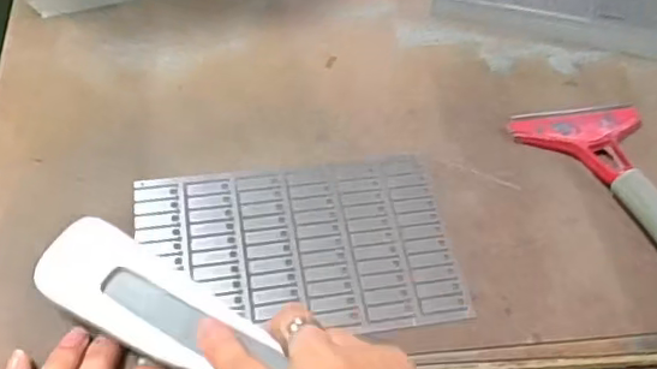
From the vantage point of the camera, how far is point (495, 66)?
1.734 ft

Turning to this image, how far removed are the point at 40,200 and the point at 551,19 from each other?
15.66 inches

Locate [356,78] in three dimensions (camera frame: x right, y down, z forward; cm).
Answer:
(2.1, -7.8, 50.8)

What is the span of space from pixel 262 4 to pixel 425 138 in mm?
176

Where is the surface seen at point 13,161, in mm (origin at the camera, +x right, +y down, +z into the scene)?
(-198, -14, 435)

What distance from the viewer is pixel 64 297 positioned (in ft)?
1.182

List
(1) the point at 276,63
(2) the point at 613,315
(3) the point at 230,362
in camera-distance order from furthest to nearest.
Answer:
(1) the point at 276,63 > (2) the point at 613,315 > (3) the point at 230,362

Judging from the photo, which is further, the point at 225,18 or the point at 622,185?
the point at 225,18

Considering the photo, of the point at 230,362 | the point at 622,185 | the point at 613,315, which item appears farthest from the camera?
the point at 622,185

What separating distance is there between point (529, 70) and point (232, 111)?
0.762 ft

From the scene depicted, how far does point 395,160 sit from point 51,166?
0.733ft

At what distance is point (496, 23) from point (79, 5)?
324mm

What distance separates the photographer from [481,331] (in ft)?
1.312

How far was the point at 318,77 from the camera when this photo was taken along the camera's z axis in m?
0.506

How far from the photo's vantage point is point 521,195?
1.511 feet

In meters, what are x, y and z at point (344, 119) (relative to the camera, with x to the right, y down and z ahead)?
(0.011, -0.046, 0.484)

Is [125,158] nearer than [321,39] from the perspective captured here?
Yes

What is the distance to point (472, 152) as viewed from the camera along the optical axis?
48.0cm

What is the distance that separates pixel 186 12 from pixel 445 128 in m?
0.222

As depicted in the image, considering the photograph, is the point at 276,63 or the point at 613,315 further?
the point at 276,63

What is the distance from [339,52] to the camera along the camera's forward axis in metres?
0.523

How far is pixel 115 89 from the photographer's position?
47.8cm

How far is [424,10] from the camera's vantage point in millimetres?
551
